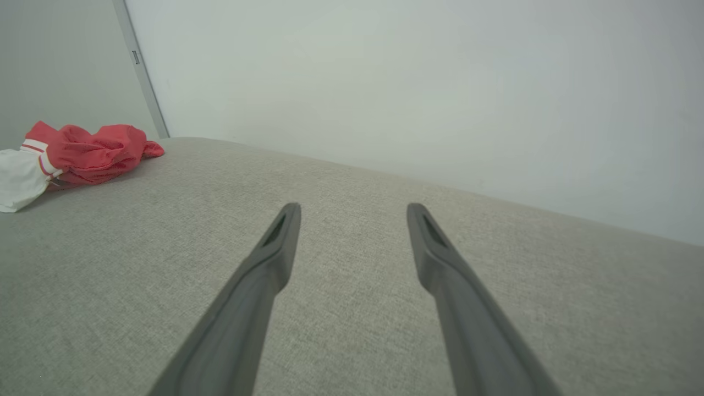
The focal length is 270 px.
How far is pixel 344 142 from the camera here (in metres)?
0.58

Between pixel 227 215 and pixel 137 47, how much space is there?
0.85 metres

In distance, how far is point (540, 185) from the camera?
431 millimetres

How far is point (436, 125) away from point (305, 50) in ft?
0.98

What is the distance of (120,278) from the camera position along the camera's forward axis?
202mm

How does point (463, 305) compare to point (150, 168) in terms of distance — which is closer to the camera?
point (463, 305)

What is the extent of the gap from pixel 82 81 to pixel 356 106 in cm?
75.7

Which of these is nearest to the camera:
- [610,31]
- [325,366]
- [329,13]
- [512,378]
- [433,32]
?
[512,378]

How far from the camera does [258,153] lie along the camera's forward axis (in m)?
0.46

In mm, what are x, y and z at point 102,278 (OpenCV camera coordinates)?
(-194, 66, 202)

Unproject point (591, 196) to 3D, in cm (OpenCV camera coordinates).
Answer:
(37.2, 0.2, 40.3)

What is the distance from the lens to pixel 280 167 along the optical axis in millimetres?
398

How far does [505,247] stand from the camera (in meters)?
0.23

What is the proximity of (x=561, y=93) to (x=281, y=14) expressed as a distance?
50.9cm

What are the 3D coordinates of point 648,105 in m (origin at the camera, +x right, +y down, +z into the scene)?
(0.389, -0.117, 0.329)

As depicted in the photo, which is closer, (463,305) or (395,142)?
(463,305)

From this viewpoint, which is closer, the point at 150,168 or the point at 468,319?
the point at 468,319

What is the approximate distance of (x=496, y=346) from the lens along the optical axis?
57 mm

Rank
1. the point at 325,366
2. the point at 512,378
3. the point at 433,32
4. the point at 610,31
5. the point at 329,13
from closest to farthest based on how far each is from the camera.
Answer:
1. the point at 512,378
2. the point at 325,366
3. the point at 610,31
4. the point at 433,32
5. the point at 329,13

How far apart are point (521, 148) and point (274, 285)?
1.524ft

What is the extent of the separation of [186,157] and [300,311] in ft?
1.23

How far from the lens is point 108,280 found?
20.1 cm

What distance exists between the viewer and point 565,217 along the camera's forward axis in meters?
0.29
